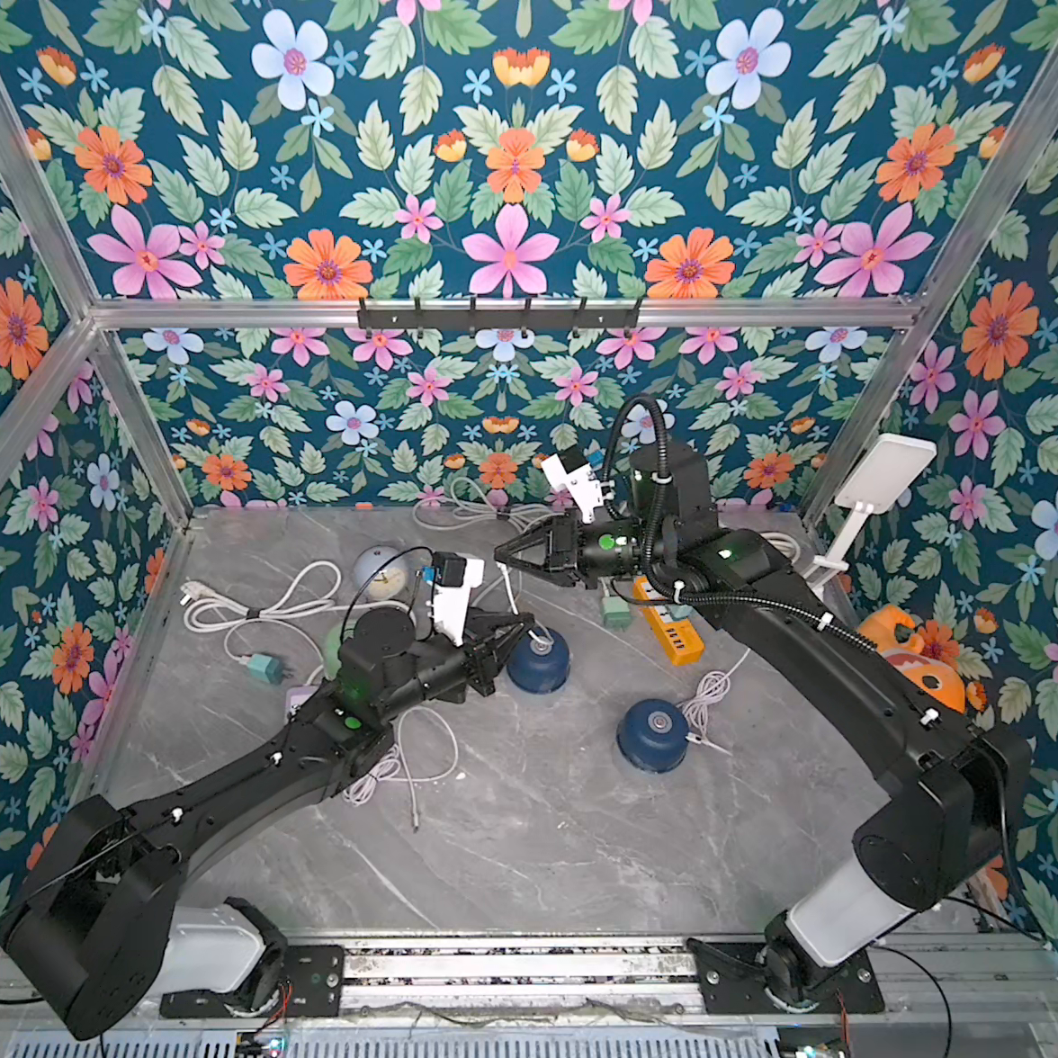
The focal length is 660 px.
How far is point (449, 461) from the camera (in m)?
1.19
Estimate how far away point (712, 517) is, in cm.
60.5
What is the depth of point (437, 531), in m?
1.21
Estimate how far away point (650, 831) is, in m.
0.86
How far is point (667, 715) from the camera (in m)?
0.84
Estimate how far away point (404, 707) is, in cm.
66.2
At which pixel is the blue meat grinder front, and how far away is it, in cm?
(651, 732), 83.1 cm
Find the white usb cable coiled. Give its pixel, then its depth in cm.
(712, 686), 96.6 cm
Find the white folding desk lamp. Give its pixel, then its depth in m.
(873, 484), 0.868 m
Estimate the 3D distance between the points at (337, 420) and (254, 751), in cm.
69.0
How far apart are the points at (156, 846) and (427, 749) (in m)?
0.52
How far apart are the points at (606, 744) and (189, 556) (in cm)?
79.2
